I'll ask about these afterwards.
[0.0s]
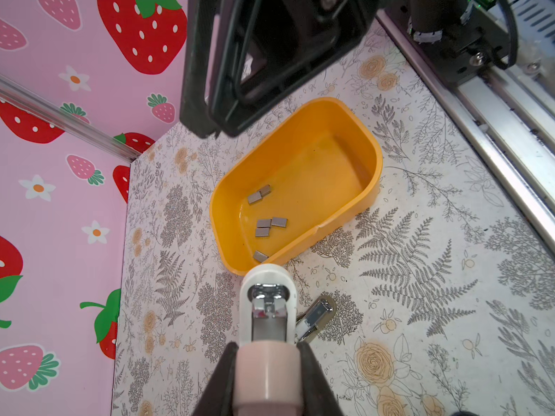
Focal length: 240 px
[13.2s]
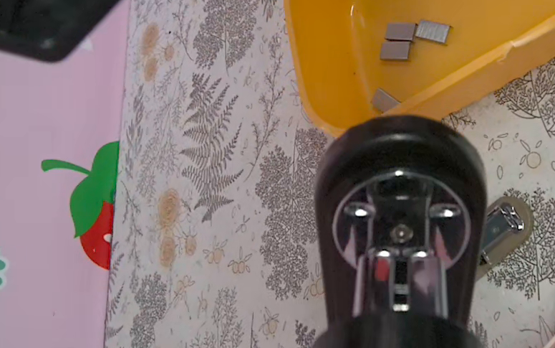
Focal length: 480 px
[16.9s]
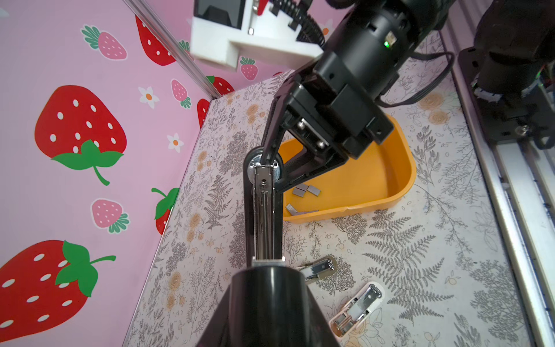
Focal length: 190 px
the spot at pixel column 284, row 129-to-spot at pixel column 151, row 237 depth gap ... 45.2 centimetres.
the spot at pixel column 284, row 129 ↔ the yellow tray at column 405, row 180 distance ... 24.9 centimetres.
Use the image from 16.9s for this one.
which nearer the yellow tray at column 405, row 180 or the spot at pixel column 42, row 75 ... The yellow tray at column 405, row 180.
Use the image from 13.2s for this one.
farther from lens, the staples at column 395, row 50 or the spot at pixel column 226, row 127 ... The spot at pixel column 226, row 127.
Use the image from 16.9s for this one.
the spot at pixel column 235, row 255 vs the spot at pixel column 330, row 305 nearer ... The spot at pixel column 330, row 305.
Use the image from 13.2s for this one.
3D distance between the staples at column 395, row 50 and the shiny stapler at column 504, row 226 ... 14.7 centimetres.
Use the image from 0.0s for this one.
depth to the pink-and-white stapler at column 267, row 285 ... 9.6 centimetres.
